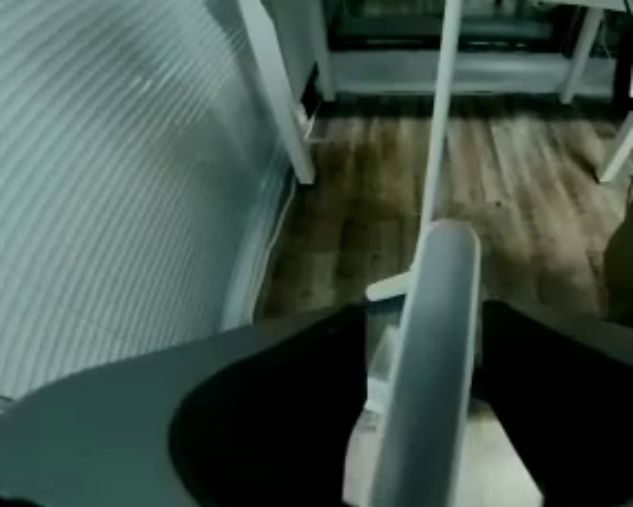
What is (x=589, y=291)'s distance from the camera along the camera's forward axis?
79.0 centimetres

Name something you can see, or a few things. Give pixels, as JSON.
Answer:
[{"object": "white broom pole", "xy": [452, 16]}]

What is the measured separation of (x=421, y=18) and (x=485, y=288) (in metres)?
1.543

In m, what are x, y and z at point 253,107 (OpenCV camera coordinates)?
(-0.210, -0.429, 0.978)

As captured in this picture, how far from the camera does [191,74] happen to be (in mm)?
689

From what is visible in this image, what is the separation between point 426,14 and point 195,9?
1509mm

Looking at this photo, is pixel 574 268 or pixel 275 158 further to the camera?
pixel 275 158

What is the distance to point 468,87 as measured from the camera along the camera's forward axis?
1262 mm

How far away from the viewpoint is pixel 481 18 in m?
1.328

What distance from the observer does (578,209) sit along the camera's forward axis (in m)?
0.897

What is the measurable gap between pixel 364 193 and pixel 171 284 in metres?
0.648

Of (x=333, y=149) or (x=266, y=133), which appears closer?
(x=266, y=133)

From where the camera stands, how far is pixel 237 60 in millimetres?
849

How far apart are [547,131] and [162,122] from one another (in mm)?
1329

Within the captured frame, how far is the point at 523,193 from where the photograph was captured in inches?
38.54

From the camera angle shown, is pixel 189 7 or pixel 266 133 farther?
pixel 266 133

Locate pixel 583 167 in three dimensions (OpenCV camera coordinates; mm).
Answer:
(985, -275, 956)

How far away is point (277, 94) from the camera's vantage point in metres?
0.854
